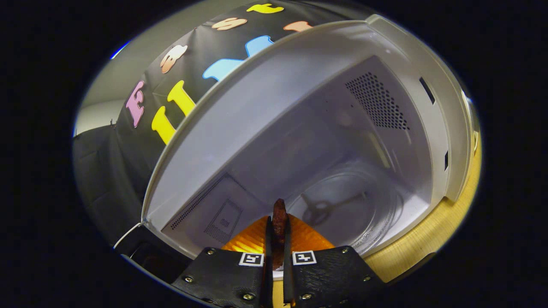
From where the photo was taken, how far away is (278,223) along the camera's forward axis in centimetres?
11.3

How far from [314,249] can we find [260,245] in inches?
1.47

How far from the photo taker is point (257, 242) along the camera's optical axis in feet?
0.27

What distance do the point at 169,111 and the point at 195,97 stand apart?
7.15 inches

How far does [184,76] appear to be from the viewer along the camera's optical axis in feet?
1.44

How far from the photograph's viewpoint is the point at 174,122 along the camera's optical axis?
0.49 m

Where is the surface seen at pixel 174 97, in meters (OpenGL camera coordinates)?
(-0.502, 0.339, -0.467)

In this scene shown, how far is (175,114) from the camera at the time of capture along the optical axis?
1.588 feet

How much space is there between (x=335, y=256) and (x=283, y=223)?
64 mm

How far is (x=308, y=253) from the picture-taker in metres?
0.06

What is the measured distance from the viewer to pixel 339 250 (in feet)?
0.20

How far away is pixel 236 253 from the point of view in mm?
62

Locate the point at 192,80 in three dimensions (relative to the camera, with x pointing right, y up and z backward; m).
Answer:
(-0.389, 0.407, -0.444)

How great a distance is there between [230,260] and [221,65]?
66.4cm

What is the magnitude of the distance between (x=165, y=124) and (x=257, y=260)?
0.74 m

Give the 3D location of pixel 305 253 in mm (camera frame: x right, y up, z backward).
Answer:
(16, -63, -63)

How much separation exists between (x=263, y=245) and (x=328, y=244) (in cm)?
4.6

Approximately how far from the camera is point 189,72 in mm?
433
